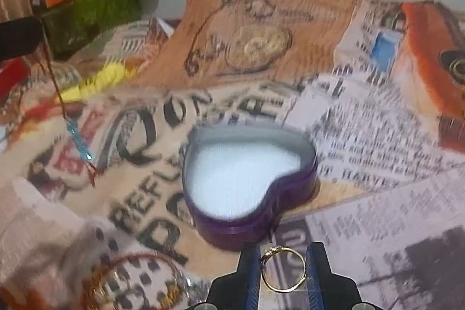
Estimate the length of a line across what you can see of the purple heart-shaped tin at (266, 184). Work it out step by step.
Physical size ≈ 9.6 cm
Opposite edges: (183, 189), (317, 182)
Size in pixels = √((317 - 183)² + (189 - 182)²) = 134 px
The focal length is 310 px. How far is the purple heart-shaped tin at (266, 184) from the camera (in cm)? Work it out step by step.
Depth = focal length · physical size / size in pixels = 310 · 9.6 / 134 = 22.2 cm
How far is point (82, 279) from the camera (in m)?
0.17
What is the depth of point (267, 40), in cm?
55.6
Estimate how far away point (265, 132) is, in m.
0.25
